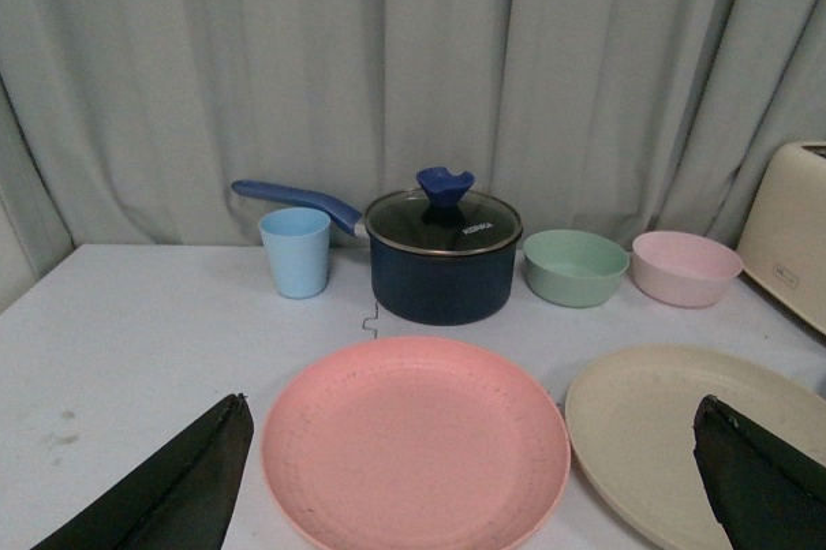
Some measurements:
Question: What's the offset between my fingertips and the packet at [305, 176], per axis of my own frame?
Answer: Not in frame.

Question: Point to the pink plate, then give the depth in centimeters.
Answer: [415, 448], 43 cm

